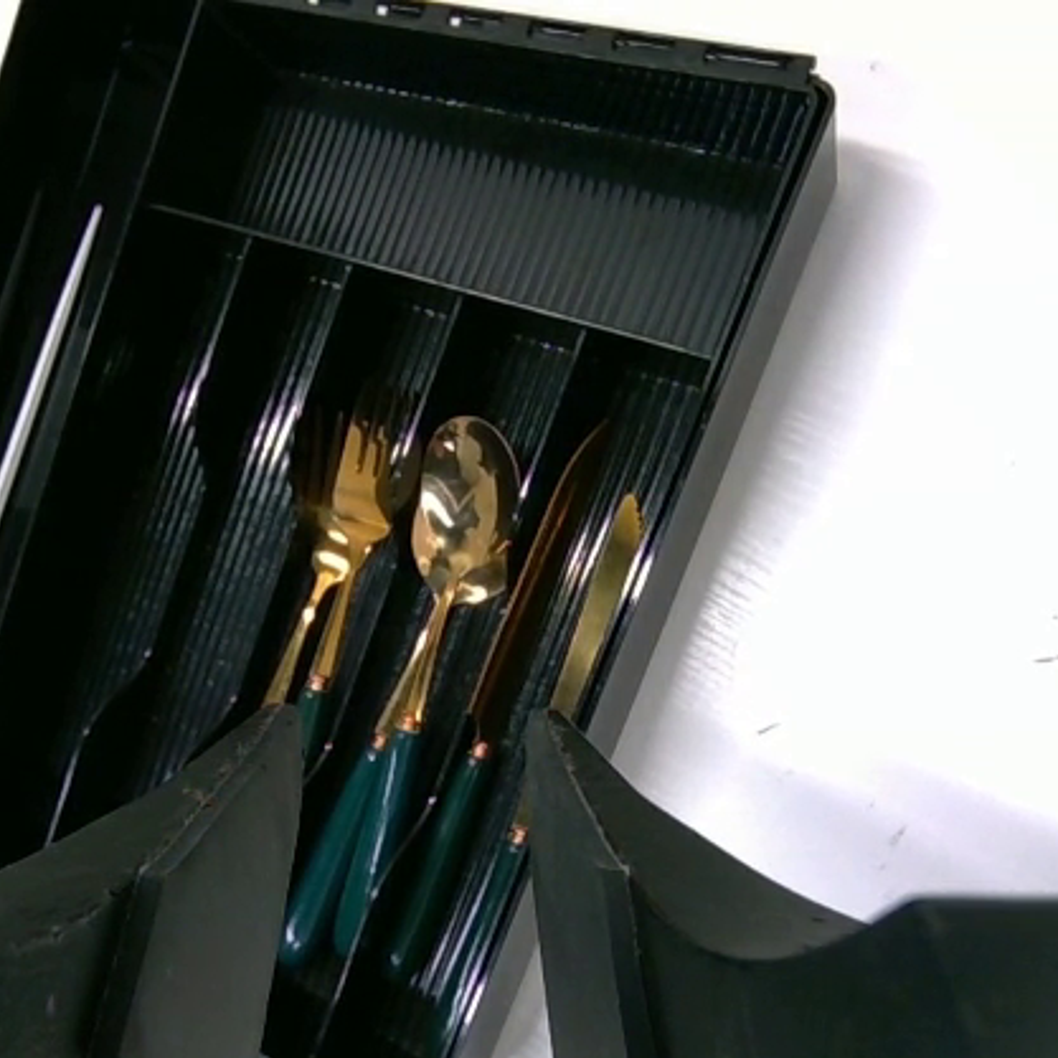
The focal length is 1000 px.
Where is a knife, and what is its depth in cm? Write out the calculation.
Pixel: (503, 673)
Opposite edges: (399, 976), (586, 437)
Span in pixels = √((586 − 399)² + (976 − 437)²) = 571 px
True span ≈ 18.7 cm
Depth = focal length × true span ÷ span in pixels = 1000 × 18.7 ÷ 571 = 32.7 cm
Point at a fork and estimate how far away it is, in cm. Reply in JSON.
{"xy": [351, 513], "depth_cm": 33.8}
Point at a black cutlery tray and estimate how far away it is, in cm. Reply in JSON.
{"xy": [417, 214], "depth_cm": 35.1}
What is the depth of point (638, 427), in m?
0.316
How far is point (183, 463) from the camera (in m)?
0.378
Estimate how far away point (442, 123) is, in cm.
34.8
